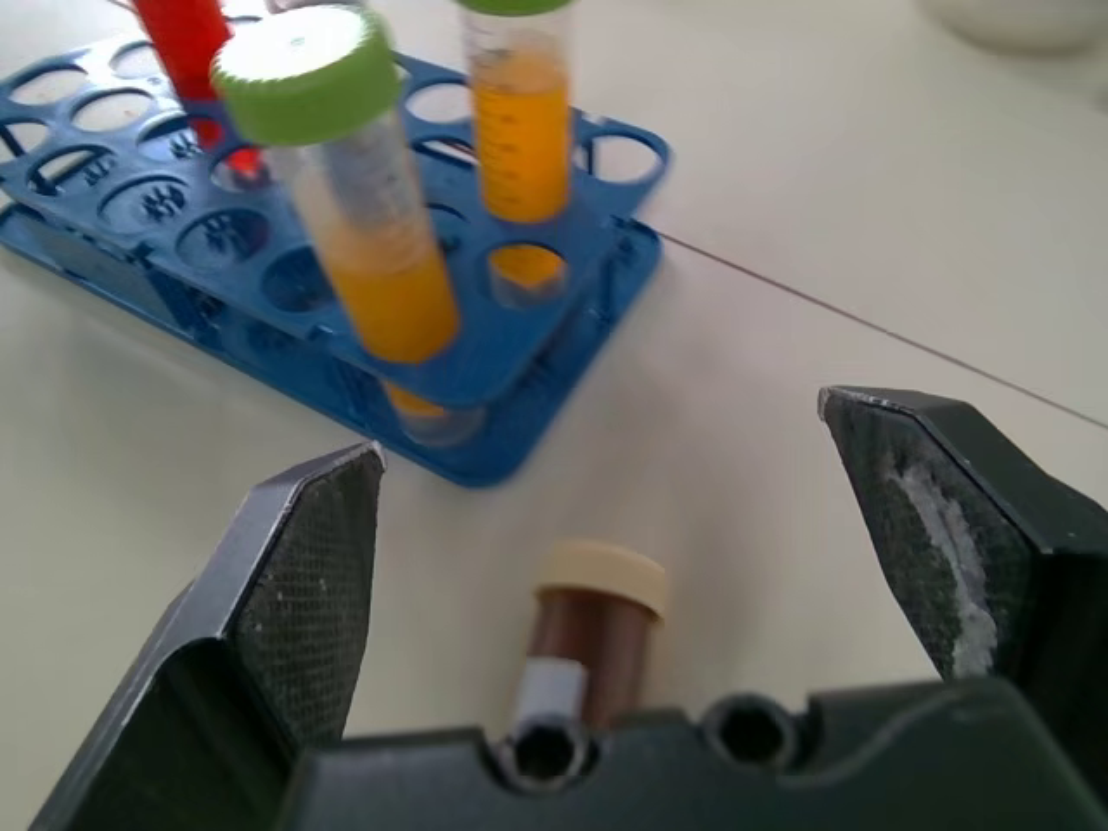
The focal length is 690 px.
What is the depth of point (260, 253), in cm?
19.5
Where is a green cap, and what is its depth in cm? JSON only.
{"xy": [309, 73], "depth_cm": 11.8}
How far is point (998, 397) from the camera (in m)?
0.230
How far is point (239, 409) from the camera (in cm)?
21.8
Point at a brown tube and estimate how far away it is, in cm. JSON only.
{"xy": [601, 592], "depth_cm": 17.1}
